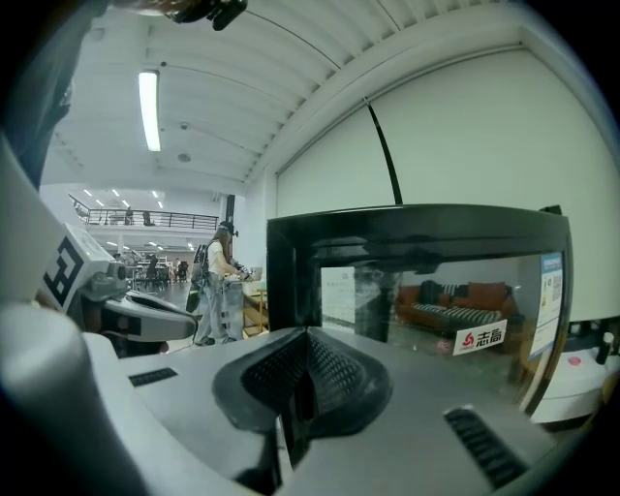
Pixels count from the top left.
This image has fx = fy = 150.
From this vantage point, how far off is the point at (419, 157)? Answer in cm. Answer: 77.2 cm
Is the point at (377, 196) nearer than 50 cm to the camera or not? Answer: No
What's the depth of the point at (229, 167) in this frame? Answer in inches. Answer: 89.7 in
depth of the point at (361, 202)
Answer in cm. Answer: 112.2 cm
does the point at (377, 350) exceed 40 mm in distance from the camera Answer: Yes
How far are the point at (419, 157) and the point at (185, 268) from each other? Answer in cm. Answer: 633.8 cm
